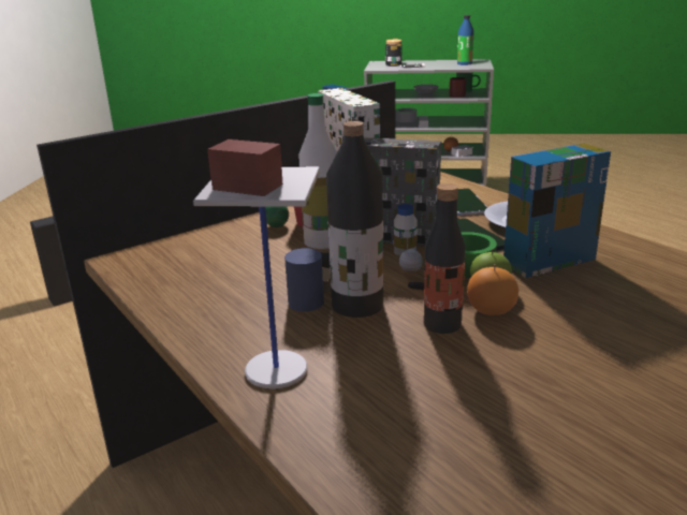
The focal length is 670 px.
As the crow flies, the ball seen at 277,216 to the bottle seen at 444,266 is 0.53m.
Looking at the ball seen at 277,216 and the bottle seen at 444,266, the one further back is the ball.
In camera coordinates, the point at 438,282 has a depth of 1.01m.
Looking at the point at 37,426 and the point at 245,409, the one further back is the point at 37,426.
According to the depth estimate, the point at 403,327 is 1.07m from the camera.
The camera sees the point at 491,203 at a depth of 1.56m.
